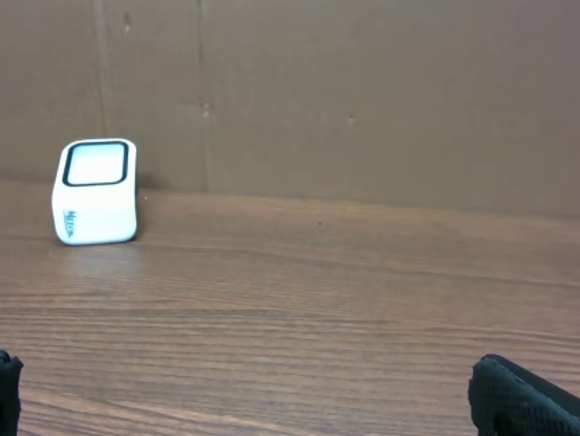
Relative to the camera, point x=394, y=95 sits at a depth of 57 cm.
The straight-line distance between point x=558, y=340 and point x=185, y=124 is 49 cm.
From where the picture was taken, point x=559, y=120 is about 57 cm away.
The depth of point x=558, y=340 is 40 cm.
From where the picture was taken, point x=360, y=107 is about 58 cm away.
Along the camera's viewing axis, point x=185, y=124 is 62 cm out.
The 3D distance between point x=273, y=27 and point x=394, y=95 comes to 17 cm.
